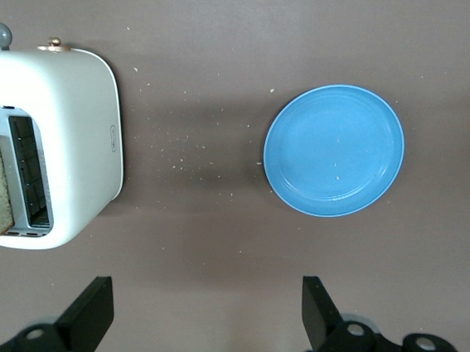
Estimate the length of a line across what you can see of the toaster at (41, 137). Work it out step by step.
Real size ~ 22.4 cm
Endpoints: (37, 48), (46, 248)
Size in the image = sqrt((46 - 37)**2 + (248 - 48)**2) = 200 px
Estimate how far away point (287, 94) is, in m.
0.459
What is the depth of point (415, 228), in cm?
51.6
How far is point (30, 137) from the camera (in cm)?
35.8
